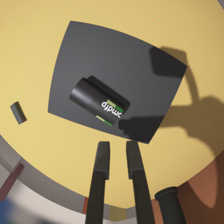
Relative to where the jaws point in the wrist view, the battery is 1.4in up.
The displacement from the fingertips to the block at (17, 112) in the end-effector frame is 7.8in left, 0.0in up and 2.7in forward.
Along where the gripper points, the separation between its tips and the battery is 0.7in.
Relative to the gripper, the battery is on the left.
